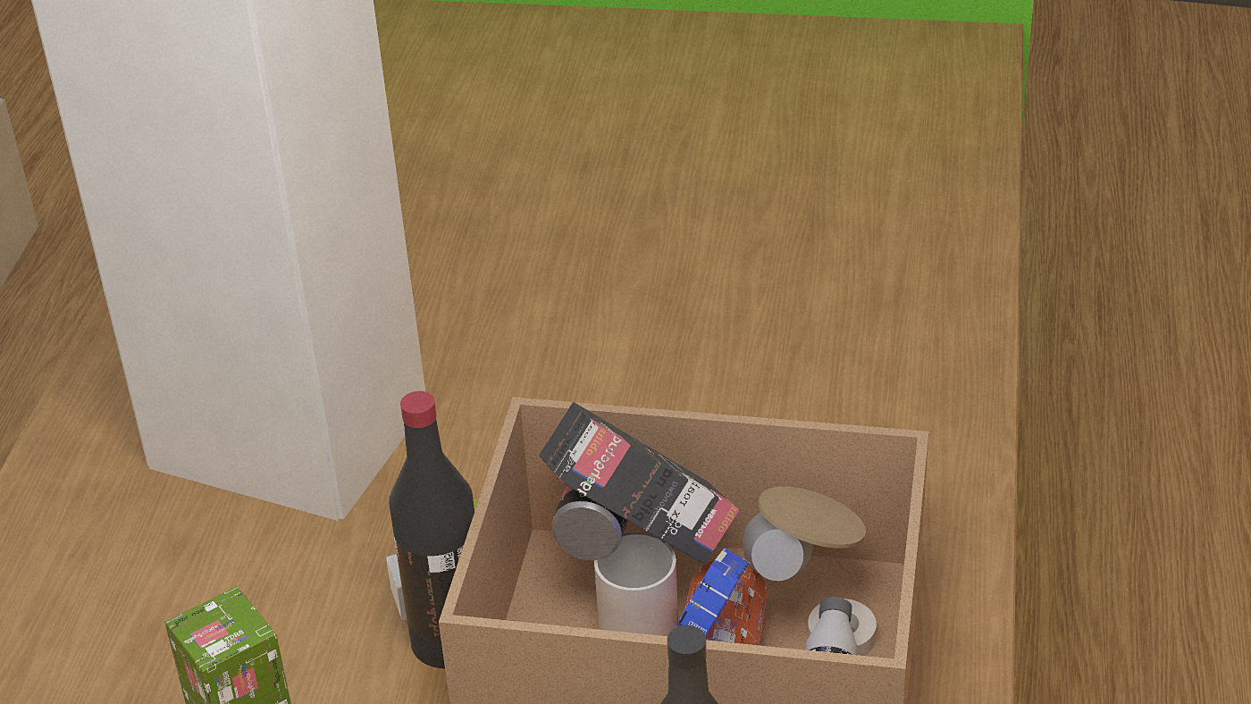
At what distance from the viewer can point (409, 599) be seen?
198.6 centimetres

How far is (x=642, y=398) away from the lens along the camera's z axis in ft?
7.62

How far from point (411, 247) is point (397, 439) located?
1.161 ft

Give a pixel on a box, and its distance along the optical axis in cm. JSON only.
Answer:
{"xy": [714, 591], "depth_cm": 185.9}

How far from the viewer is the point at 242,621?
1792mm

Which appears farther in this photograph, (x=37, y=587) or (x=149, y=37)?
(x=37, y=587)

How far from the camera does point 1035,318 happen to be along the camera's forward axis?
11.196 feet

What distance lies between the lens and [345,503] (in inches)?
86.17

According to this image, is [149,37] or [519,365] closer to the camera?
[149,37]

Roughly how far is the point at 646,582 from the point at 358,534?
318mm

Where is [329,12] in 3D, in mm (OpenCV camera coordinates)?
(-268, -308, 1935)

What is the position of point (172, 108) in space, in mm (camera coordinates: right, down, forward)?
(-407, -219, 1921)

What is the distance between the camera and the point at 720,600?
1859 mm

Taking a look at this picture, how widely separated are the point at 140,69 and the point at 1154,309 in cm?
198.6

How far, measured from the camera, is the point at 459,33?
2.93 meters

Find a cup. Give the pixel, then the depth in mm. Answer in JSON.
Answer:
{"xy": [774, 550], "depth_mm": 1943}

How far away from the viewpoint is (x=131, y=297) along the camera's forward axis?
210.5cm

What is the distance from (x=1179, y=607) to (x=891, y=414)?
0.84 metres

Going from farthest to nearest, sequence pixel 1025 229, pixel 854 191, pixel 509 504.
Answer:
1. pixel 1025 229
2. pixel 854 191
3. pixel 509 504
